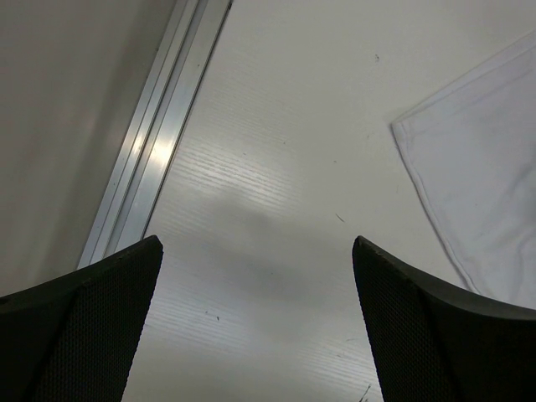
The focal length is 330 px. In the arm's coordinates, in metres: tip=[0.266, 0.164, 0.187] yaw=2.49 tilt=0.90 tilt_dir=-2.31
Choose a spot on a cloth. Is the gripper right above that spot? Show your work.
Cloth: at (477, 184)
Where the gripper would land: (242, 224)
Offset right in the picture ~ 0.251 m
Offset up in the picture ~ 0.044 m
Picture right, in the arm's axes = (cos(yaw), sin(yaw)) = (cos(2.49), sin(2.49)) = (-0.795, 0.606)
Picture up, in the arm's axes = (-sin(yaw), cos(yaw)) = (-0.606, -0.795)
Move = offset right * picture right + offset up * picture up = 0.251 * (-0.795, 0.606) + 0.044 * (-0.606, -0.795) = (-0.226, 0.117) m
New position = tip + move = (0.266, 0.164) + (-0.226, 0.117) = (0.040, 0.281) m
Length of the move = sqrt((-0.226)**2 + 0.117**2) = 0.254 m
Lined up (within 0.02 m)? 0.254 >= 0.02, so no
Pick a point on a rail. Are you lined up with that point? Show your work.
Rail: at (155, 142)
Where the gripper would land: (242, 224)
Offset right in the picture ~ -0.084 m
Offset up in the picture ~ 0.078 m
Picture right, in the arm's axes = (cos(yaw), sin(yaw)) = (cos(2.49), sin(2.49)) = (-0.795, 0.606)
Picture up, in the arm's axes = (-sin(yaw), cos(yaw)) = (-0.606, -0.795)
Move = offset right * picture right + offset up * picture up = -0.084 * (-0.795, 0.606) + 0.078 * (-0.606, -0.795) = (0.020, -0.113) m
New position = tip + move = (0.266, 0.164) + (0.020, -0.113) = (0.286, 0.051) m
Length of the move = sqrt(0.020**2 + (-0.113)**2) = 0.115 m
Lined up (within 0.02 m)? 0.115 >= 0.02, so no
